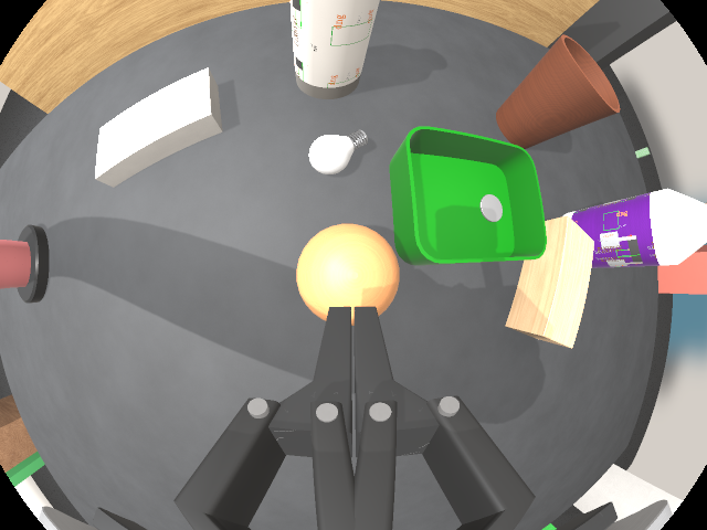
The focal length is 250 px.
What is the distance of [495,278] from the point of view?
0.603ft

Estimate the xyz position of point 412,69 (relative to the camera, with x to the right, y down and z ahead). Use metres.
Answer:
(0.055, -0.184, 0.182)

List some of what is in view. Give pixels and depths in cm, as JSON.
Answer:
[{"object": "bulb", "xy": [335, 151], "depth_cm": 14.4}, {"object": "cup", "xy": [557, 96], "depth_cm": 11.2}, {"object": "coin", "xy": [491, 208], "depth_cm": 18.0}, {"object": "ball", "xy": [347, 271], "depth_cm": 11.2}, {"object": "tray", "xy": [458, 195], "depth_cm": 17.8}, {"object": "box", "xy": [158, 127], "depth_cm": 12.7}]

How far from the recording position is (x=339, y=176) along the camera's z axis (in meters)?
0.170

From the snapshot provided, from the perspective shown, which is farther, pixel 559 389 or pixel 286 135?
pixel 559 389

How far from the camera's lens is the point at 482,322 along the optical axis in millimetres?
181

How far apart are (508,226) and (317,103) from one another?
0.187 meters

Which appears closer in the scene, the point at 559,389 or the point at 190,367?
the point at 190,367

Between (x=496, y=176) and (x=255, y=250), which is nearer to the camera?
(x=255, y=250)

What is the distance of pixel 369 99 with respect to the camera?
17.5 cm

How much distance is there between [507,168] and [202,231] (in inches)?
9.75

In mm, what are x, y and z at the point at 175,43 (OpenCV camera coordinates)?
(-200, -248, 152)

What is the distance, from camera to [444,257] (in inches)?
6.89

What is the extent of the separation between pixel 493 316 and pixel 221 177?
0.237 m

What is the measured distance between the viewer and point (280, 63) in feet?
0.547

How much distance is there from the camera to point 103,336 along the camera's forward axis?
0.139m

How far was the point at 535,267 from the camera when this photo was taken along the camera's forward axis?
0.171m

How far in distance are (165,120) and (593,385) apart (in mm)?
551
